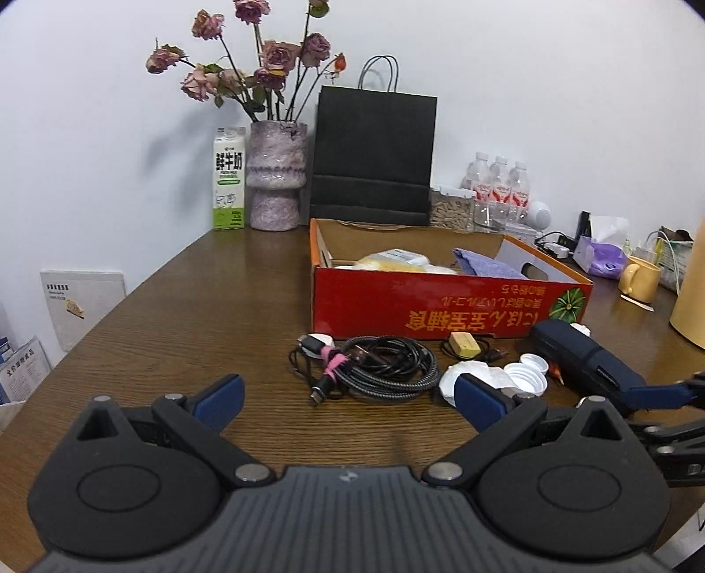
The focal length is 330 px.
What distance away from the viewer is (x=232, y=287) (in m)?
0.410

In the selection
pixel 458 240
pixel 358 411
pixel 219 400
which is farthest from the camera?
pixel 458 240

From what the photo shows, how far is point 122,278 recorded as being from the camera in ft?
2.695

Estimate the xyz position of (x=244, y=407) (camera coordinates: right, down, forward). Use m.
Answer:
(-0.076, 0.080, 0.218)

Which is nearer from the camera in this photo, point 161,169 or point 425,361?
point 425,361

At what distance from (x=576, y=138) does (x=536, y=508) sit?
106.5cm

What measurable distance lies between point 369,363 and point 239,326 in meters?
0.144

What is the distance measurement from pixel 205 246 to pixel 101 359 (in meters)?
0.363

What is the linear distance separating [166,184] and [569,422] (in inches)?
36.23

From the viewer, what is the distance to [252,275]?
450 millimetres

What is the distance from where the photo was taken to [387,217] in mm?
694

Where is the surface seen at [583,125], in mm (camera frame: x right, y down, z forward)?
(706, -514, 709)

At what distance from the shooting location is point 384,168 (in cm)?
65.8

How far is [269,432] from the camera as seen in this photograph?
0.654 ft

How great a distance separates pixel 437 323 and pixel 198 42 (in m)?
0.871

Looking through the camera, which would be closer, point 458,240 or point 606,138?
point 458,240

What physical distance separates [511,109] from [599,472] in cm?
92.6

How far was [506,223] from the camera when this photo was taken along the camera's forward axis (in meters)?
0.723

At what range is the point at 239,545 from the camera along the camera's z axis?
0.125 ft

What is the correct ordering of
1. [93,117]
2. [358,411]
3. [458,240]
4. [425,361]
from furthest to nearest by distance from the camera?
[93,117] → [458,240] → [425,361] → [358,411]

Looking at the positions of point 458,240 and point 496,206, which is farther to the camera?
point 496,206

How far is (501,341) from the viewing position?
32.4 cm

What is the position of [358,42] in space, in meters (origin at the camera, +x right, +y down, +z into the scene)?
(0.020, -0.615, 0.626)
